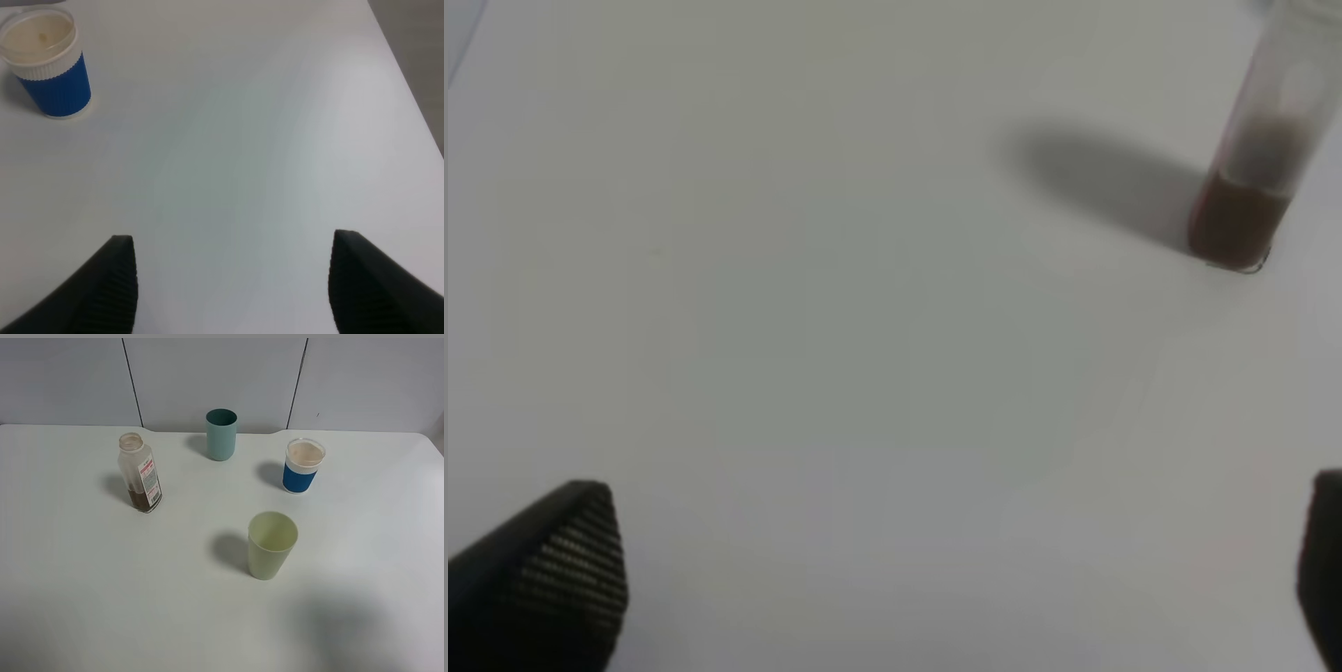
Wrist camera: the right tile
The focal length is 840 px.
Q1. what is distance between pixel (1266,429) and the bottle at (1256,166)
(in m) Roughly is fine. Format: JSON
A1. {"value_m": 0.11}

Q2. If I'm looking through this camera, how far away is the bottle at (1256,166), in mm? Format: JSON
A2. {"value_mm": 372}

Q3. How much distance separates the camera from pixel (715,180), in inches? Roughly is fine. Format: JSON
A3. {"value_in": 17}

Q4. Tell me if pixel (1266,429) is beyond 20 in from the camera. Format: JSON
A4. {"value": false}

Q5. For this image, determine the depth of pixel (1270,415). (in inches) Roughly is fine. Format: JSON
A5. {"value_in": 15}

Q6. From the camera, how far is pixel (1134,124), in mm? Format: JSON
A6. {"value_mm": 481}

